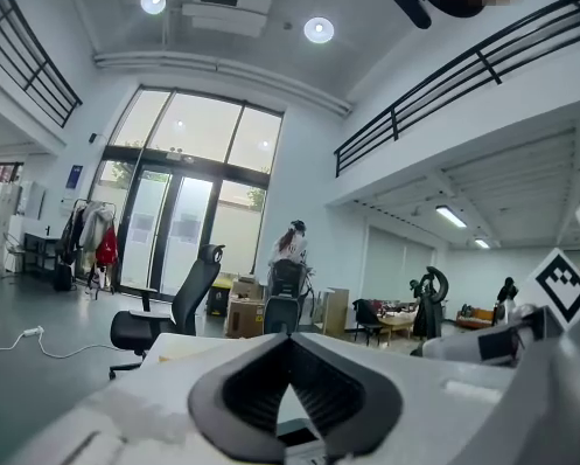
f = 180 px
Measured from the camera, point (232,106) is 3.27 metres away.
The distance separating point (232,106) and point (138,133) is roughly 2.03 metres.
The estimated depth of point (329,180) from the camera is 3.45 metres.
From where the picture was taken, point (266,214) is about 2.97 metres away.
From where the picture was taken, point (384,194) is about 2.93 metres away.
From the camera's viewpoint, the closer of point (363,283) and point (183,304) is point (183,304).
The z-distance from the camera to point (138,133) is 2.59 metres.
